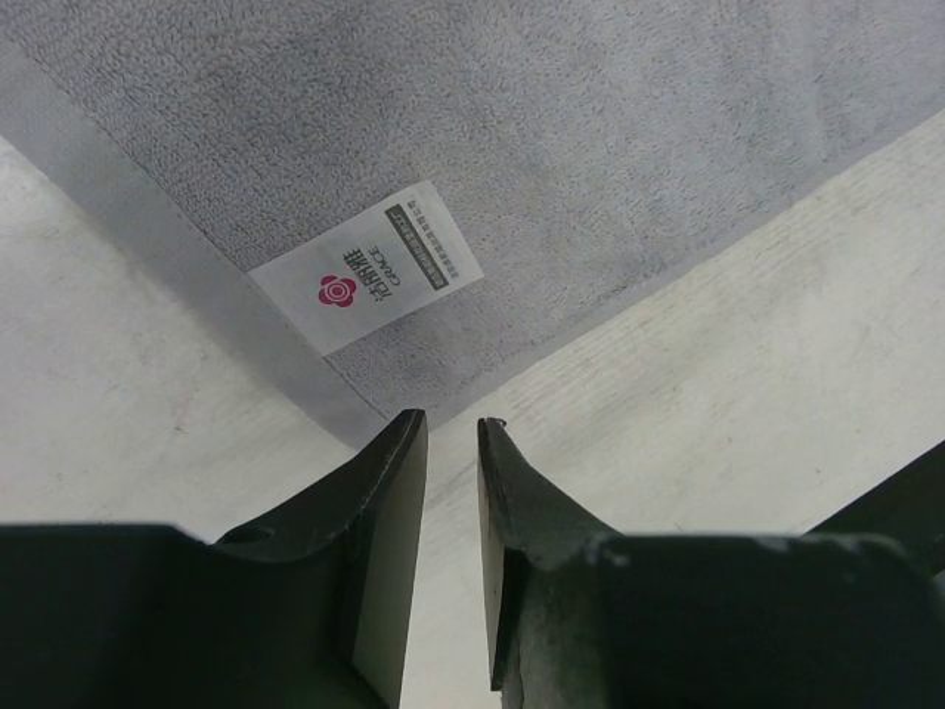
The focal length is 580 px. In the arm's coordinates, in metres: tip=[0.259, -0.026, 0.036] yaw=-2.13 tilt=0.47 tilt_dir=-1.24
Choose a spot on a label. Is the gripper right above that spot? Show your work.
Label: at (399, 257)
Where the gripper would land: (427, 377)
Error right in the image ≈ -0.006 m
Error up in the image ≈ 0.038 m
Image right, in the arm's axes = (cos(yaw), sin(yaw)) = (cos(-2.13), sin(-2.13)) = (-0.531, -0.848)
Image up, in the arm's axes = (-sin(yaw), cos(yaw)) = (0.848, -0.531)
Move = error right × image right + error up × image up = -0.006 × (-0.531, -0.848) + 0.038 × (0.848, -0.531) = (0.035, -0.015) m
Target = tip + move = (0.259, -0.026) + (0.035, -0.015) = (0.294, -0.041) m
Distance to move = √(0.035² + (-0.015)²) = 0.038 m
Lined up (within 0.02 m)? 0.038 ≥ 0.02, so no
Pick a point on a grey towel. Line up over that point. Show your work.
Grey towel: at (598, 141)
Where the gripper would land: (427, 377)
Error right in the image ≈ 0.048 m
Error up in the image ≈ 0.063 m
Image right, in the arm's axes = (cos(yaw), sin(yaw)) = (cos(-2.13), sin(-2.13)) = (-0.531, -0.848)
Image up, in the arm's axes = (-sin(yaw), cos(yaw)) = (0.848, -0.531)
Move = error right × image right + error up × image up = 0.048 × (-0.531, -0.848) + 0.063 × (0.848, -0.531) = (0.028, -0.074) m
Target = tip + move = (0.259, -0.026) + (0.028, -0.074) = (0.287, -0.100) m
Distance to move = √(0.028² + (-0.074)²) = 0.079 m
Already lined up (within 0.02 m)? 0.079 ≥ 0.02, so no
